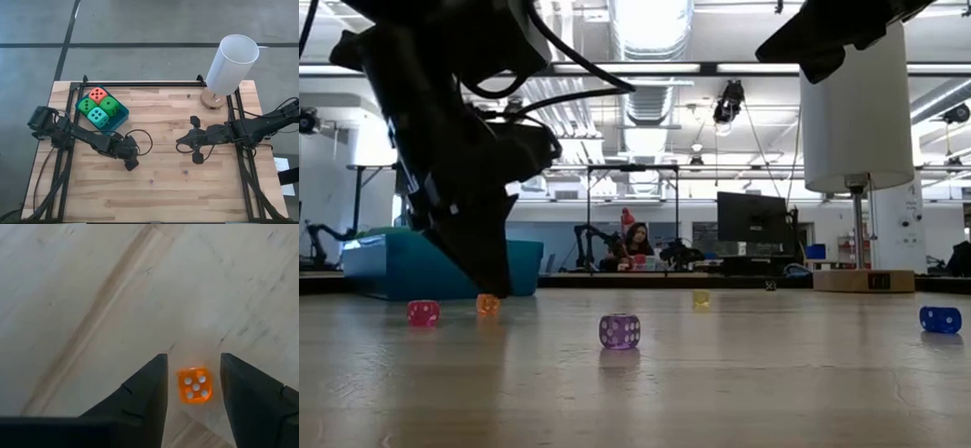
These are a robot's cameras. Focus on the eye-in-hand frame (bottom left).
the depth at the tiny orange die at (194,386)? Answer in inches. ~4.4 in.
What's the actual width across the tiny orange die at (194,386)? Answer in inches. ~0.6 in.
